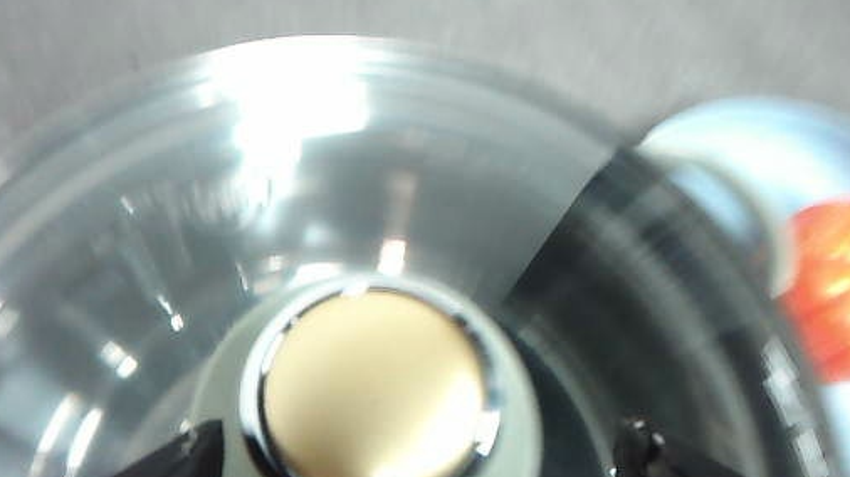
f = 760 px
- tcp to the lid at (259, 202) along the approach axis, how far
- about 11.2cm
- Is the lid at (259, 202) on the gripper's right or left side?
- left
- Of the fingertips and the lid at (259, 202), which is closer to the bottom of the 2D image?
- the fingertips
